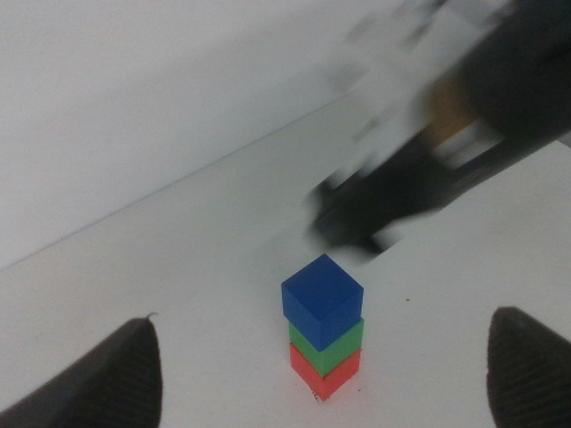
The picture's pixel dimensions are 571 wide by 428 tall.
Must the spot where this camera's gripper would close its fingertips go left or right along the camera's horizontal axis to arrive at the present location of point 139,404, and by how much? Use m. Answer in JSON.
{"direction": "left", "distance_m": 0.037}

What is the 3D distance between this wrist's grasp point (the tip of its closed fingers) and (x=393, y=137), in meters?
0.193

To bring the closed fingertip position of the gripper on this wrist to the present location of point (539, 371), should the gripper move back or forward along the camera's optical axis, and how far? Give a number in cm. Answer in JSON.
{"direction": "back", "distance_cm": 2.5}

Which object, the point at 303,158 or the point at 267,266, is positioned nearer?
the point at 267,266

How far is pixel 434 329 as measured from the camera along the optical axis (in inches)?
23.10

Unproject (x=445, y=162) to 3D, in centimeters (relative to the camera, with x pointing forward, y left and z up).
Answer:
(27.6, -8.3, 2.7)

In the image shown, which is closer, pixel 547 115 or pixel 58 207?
pixel 547 115

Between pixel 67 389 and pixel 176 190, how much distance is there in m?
0.690

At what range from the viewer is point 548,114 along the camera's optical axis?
23.0 cm

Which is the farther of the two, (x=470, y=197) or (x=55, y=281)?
(x=470, y=197)

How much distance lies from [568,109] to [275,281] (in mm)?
463

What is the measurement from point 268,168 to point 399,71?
1.614ft

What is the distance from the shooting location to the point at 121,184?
2.403 ft

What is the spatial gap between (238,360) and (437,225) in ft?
0.994

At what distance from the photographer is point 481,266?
0.639m

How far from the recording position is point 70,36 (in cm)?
57.6

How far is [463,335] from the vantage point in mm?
580

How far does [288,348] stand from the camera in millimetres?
584

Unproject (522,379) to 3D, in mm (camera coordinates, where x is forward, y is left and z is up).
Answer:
(100, -45, -31)

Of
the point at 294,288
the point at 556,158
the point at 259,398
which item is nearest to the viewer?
the point at 294,288

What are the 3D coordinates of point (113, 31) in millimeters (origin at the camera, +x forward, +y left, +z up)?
(602, 188, 200)

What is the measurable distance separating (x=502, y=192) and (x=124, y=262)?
0.502 metres

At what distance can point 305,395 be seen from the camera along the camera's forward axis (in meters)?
0.546

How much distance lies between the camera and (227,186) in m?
0.768

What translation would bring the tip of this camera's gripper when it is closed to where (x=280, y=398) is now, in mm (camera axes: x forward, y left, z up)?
(426, 14, -156)

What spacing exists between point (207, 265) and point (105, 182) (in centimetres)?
17.7

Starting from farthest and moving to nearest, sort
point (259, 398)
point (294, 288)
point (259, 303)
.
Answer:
1. point (259, 303)
2. point (259, 398)
3. point (294, 288)
